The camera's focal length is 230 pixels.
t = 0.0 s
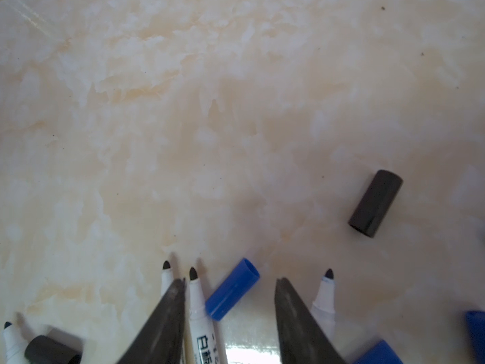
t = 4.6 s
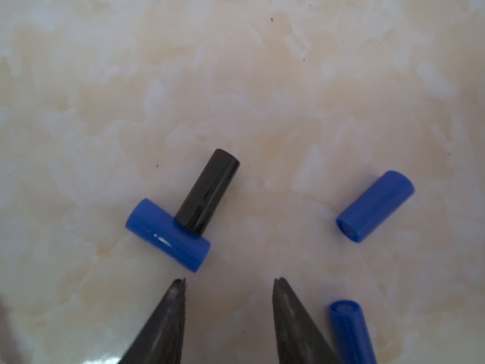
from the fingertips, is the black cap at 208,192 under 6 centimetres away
Yep

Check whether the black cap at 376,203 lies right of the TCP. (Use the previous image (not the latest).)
Yep

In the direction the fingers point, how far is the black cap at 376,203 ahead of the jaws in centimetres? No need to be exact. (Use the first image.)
About 4 centimetres.

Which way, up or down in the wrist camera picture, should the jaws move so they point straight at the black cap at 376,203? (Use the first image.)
Up, in its own frame.

